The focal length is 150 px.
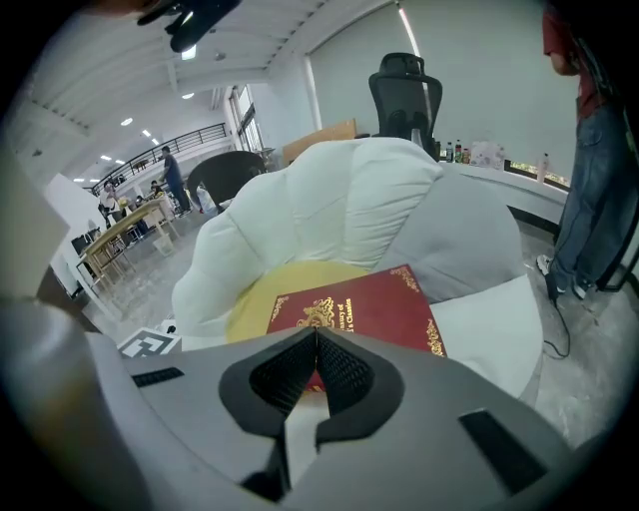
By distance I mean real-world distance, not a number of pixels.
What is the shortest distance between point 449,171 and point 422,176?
69 mm

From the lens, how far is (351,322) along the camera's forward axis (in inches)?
7.95

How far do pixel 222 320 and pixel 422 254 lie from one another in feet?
1.586

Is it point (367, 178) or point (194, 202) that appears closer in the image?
point (367, 178)

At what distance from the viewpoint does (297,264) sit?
454mm

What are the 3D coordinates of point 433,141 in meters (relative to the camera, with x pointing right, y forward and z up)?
(0.817, 0.770, 0.818)

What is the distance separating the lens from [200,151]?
511.8 cm

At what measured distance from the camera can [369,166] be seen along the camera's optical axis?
33.4cm

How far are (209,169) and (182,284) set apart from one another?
0.650 metres

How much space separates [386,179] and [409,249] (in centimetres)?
16.8

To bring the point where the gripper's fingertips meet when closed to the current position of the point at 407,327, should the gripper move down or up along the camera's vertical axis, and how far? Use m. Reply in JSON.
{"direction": "down", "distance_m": 0.036}

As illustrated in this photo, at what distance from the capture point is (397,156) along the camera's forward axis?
297 millimetres

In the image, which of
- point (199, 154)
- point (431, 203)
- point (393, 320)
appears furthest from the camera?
point (199, 154)

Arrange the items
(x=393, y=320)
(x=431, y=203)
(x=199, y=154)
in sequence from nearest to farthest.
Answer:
(x=393, y=320), (x=431, y=203), (x=199, y=154)

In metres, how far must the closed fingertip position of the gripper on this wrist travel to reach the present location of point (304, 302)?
0.167

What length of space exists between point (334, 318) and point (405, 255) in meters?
0.198

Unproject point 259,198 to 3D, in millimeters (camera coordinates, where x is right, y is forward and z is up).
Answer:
(-198, 466, 192)

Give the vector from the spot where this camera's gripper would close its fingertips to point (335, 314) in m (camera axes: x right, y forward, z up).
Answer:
(0.033, 0.117, -0.038)

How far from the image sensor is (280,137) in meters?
2.906

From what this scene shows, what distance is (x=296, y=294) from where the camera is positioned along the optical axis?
29.2 centimetres

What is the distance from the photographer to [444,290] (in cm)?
21.9

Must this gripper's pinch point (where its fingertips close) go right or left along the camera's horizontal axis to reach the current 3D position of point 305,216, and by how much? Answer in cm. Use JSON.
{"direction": "left", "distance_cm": 3.5}

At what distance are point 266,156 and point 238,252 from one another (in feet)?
13.343

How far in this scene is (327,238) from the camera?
432 mm

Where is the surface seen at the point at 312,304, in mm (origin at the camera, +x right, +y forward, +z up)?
(-12, 257, -86)

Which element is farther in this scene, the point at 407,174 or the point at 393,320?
the point at 407,174

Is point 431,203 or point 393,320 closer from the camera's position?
point 393,320
